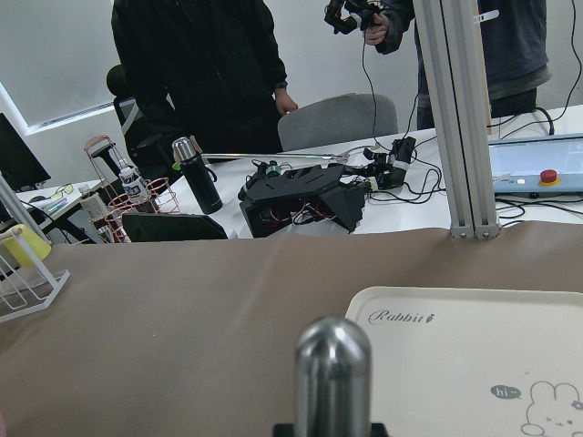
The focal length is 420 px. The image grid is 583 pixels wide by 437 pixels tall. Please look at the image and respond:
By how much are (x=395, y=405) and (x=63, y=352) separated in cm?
61.6

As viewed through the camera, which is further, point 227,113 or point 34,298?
point 227,113

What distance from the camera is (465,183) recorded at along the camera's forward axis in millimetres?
610

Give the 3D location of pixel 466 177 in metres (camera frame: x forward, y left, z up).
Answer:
(0.606, -0.251, 0.056)

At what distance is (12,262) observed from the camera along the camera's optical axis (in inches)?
38.78

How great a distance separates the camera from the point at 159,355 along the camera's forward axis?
0.672 metres

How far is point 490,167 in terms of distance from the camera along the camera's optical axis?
591 millimetres

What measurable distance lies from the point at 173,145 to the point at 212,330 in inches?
29.19

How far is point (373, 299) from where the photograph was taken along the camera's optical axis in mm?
615

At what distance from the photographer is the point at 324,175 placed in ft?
3.302

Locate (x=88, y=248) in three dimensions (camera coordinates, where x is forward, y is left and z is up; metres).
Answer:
(1.145, 0.554, -0.087)

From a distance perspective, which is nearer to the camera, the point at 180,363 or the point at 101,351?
the point at 180,363

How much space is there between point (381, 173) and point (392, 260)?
463 millimetres

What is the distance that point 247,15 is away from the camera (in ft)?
5.230

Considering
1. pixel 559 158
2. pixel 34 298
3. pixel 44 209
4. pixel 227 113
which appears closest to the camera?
pixel 559 158

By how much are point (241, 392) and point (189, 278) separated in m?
0.338

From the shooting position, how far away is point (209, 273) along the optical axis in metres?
0.835

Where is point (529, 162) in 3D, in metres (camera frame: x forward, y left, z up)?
(0.934, -0.526, 0.121)

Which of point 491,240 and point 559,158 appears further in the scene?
point 559,158

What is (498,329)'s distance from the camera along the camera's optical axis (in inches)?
19.87

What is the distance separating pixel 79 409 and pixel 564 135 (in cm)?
111.5

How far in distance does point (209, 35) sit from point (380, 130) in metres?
0.709

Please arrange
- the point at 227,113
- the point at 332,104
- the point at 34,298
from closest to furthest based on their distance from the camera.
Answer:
the point at 34,298 → the point at 332,104 → the point at 227,113
